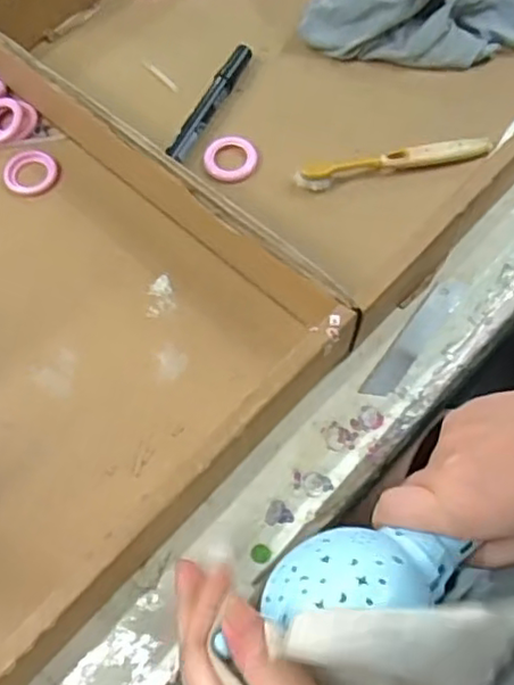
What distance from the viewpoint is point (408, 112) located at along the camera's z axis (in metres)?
0.52

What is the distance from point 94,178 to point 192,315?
0.13 metres

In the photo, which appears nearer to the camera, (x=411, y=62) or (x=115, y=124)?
(x=115, y=124)

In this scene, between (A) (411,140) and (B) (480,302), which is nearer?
(B) (480,302)

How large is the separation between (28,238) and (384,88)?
0.924ft

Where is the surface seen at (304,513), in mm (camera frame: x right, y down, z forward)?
(26, 97, 399)

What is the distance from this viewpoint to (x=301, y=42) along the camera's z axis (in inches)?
21.26

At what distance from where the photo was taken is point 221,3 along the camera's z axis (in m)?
0.57

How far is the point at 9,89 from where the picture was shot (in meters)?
0.53

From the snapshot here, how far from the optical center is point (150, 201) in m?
0.48

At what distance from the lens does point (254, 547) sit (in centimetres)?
39.2

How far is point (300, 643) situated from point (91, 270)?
11.29 inches

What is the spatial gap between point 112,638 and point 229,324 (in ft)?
0.64

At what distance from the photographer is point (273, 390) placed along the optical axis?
36.8 centimetres

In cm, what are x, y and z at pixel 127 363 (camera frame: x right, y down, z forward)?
(-8.1, 1.3, 43.3)

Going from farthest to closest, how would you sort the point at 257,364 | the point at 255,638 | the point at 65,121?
1. the point at 65,121
2. the point at 257,364
3. the point at 255,638

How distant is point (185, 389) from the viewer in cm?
42.6

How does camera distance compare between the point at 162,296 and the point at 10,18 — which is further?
the point at 10,18

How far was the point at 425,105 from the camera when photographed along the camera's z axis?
520mm

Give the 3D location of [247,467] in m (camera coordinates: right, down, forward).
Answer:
(-0.006, 0.073, 0.411)

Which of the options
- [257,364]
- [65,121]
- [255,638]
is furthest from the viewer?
[65,121]

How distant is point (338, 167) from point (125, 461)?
24.0 centimetres

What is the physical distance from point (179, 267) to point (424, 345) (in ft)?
0.54
